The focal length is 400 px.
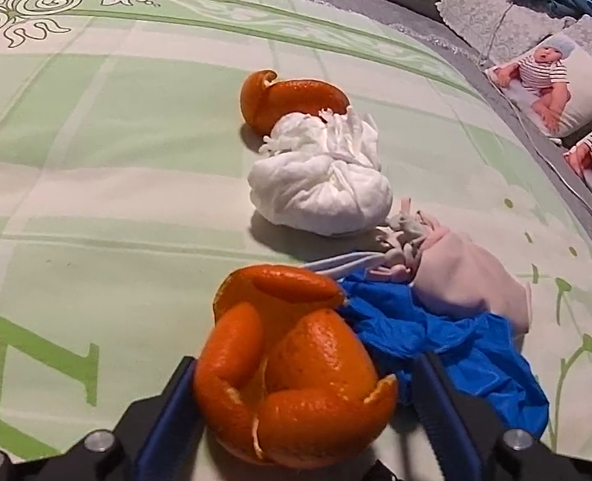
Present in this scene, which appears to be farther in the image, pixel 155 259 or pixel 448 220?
pixel 448 220

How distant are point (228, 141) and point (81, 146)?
3.21 inches

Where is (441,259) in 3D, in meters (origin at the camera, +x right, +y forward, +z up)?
(0.058, 0.151, -0.007)

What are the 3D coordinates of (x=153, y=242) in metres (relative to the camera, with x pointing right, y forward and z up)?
(-0.058, 0.154, 0.000)

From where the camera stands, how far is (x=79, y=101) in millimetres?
204

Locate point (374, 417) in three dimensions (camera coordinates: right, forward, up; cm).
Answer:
(2.0, 9.3, -4.5)

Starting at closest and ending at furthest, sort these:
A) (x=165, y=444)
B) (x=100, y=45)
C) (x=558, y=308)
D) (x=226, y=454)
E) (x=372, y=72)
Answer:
(x=165, y=444), (x=226, y=454), (x=558, y=308), (x=100, y=45), (x=372, y=72)

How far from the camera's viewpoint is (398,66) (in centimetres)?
39.2

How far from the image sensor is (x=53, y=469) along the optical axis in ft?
0.202

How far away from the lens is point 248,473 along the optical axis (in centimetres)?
10.5

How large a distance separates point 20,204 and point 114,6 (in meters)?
0.280

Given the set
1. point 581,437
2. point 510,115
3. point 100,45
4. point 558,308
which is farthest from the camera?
point 510,115

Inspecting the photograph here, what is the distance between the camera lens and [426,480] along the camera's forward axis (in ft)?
0.379

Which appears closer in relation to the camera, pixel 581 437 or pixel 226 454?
pixel 226 454

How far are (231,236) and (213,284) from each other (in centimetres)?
2.7

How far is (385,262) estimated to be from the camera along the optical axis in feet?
0.522

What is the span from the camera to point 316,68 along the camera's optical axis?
0.323m

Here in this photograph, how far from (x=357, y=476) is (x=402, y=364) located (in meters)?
0.041

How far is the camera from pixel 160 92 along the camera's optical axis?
232 mm

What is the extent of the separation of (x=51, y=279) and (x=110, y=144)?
0.089m

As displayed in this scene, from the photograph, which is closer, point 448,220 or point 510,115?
point 448,220

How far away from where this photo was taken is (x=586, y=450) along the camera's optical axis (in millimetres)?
136

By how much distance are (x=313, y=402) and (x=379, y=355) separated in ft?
0.139
